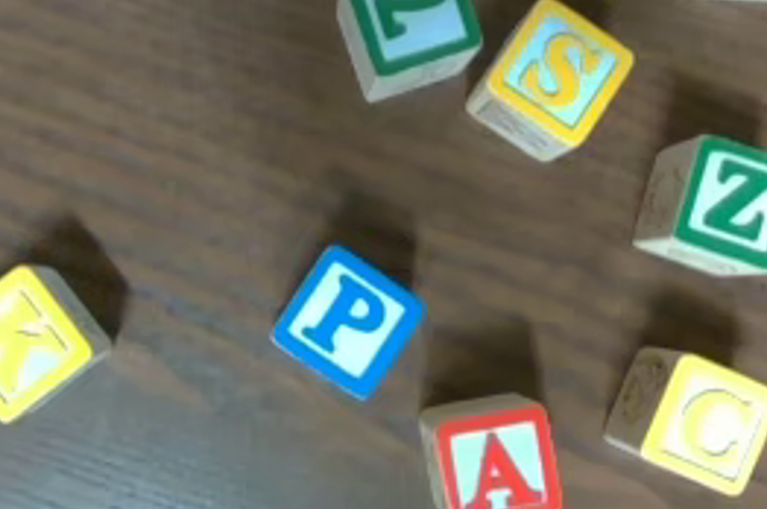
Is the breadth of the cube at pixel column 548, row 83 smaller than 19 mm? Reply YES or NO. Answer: NO
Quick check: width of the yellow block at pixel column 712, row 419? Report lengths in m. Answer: 0.029 m
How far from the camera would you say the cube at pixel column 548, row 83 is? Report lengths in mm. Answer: 248 mm
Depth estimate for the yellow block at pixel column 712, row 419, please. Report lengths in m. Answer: 0.248 m
